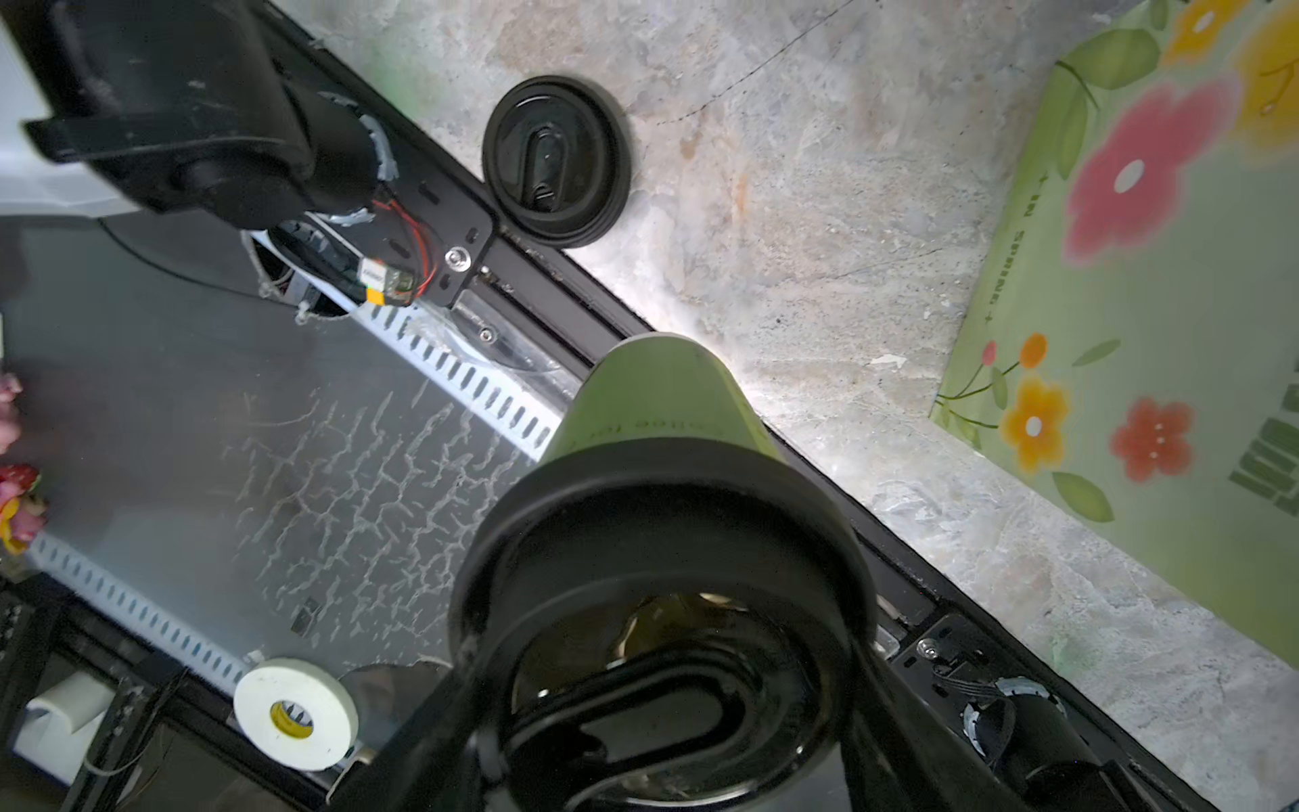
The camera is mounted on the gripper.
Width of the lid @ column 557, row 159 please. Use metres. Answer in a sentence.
The lid @ column 557, row 159 has a width of 0.085 metres.
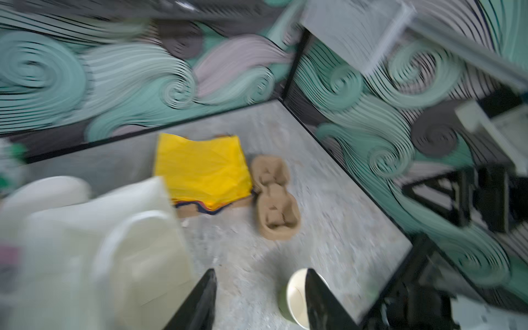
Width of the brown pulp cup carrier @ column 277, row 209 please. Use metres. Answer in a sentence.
The brown pulp cup carrier @ column 277, row 209 has a width of 0.105 metres.
